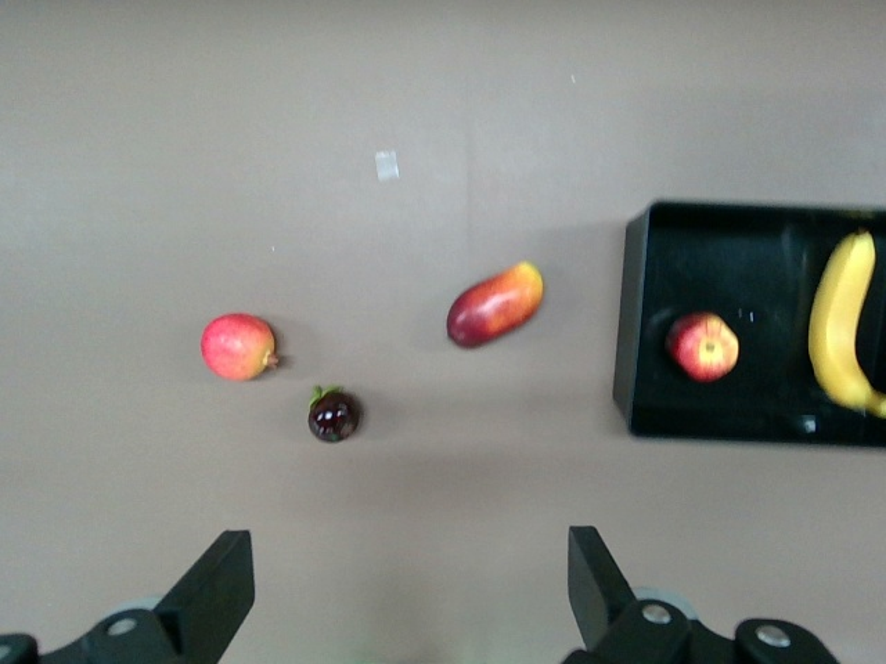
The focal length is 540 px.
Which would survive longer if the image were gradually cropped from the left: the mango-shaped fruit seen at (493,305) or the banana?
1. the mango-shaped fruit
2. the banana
2. the banana
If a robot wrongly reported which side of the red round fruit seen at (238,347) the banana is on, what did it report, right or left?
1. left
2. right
1. left
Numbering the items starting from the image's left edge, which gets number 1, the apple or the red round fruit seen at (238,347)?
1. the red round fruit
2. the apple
1. the red round fruit
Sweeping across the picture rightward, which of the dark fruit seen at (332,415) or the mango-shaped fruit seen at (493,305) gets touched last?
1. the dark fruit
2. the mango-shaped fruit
2. the mango-shaped fruit
